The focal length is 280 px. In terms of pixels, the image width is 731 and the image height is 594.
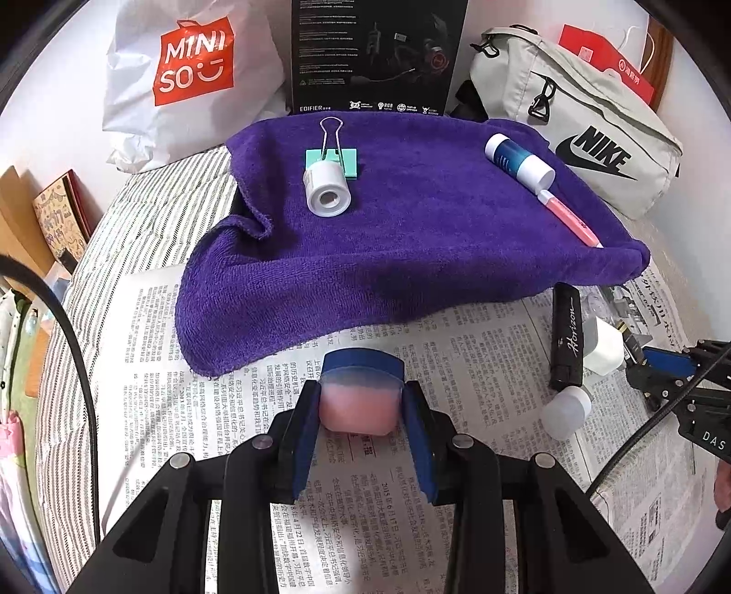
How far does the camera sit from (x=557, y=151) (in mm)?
256

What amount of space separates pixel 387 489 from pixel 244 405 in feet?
0.248

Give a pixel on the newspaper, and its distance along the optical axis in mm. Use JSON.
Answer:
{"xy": [256, 402], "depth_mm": 122}

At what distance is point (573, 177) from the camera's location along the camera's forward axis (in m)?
0.217

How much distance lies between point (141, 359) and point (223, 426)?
68mm

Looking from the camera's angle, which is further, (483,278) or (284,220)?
(284,220)

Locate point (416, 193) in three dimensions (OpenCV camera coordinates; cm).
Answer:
(4.4, -9.7, 20.3)

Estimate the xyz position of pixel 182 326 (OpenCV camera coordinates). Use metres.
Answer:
(-0.086, 0.004, 0.116)

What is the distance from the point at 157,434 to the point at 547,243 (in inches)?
11.58

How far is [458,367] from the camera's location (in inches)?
5.39

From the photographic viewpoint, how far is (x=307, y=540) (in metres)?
0.088

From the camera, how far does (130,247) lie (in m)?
0.173

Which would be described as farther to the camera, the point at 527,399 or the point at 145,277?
the point at 145,277

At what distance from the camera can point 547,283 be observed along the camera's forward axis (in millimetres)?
156

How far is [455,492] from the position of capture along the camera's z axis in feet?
0.213

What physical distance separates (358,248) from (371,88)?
10.75 inches

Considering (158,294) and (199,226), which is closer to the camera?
(158,294)

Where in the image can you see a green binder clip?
[336,158]

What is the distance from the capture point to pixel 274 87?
241mm

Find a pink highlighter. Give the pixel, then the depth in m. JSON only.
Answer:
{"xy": [571, 220], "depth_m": 0.199}

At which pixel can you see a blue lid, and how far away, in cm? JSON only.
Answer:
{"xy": [363, 362], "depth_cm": 11.4}
